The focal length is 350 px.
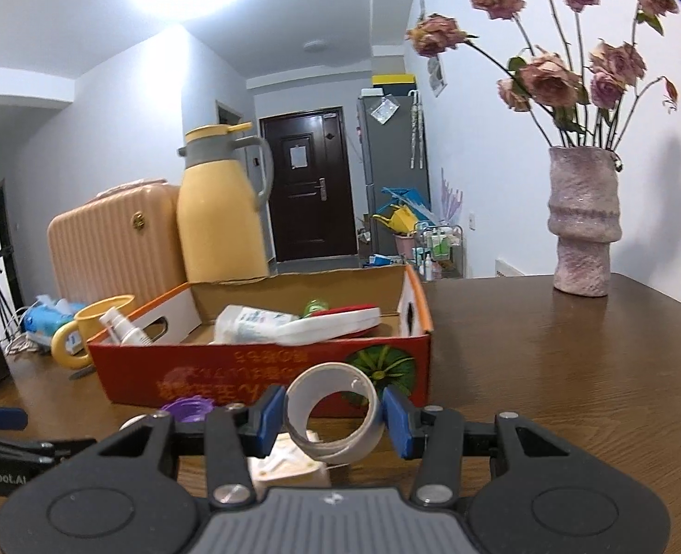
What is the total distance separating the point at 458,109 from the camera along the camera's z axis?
1.703 m

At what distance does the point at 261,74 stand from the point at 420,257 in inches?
139.02

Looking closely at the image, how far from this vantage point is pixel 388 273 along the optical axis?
44.5cm

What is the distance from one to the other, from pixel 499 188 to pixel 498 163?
0.359ft

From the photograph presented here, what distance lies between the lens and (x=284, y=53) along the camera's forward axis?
134.69 inches

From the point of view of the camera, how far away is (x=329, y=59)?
12.364ft

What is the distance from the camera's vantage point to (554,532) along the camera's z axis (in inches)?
1.43

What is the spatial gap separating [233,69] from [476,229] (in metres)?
3.636

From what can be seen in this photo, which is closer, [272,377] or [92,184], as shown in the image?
[272,377]

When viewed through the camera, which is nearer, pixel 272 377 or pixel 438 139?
pixel 272 377

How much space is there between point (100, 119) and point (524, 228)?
11.333ft

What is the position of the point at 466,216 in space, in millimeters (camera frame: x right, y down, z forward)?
(721, -358, 1876)

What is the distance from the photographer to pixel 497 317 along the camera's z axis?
0.421 metres

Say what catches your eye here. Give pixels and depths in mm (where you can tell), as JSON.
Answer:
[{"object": "counter", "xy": [543, 371], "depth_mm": 280}, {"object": "white tape ring", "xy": [332, 415]}, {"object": "red box", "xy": [260, 376], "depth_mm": 250}]

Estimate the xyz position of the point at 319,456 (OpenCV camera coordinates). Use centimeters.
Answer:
(-0.8, 6.8, 11.9)

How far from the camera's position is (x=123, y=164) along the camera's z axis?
8.257 feet

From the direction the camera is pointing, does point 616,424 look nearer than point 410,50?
Yes

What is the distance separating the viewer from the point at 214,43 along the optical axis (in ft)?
9.209
